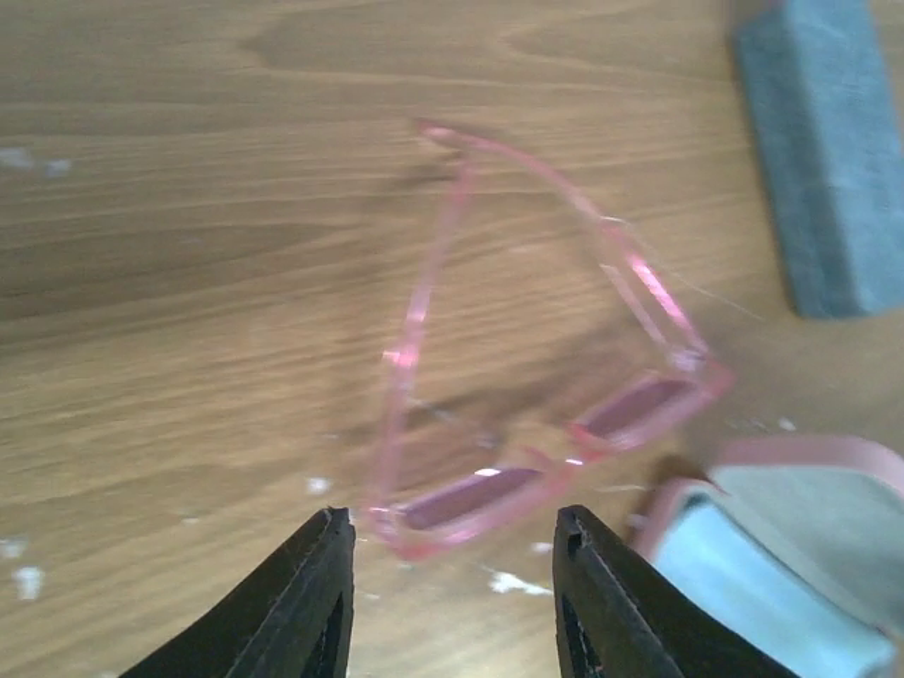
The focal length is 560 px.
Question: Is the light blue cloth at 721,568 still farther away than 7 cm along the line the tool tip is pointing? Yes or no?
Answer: yes

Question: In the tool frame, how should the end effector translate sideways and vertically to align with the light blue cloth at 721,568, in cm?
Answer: 12.0 right and 12.4 down

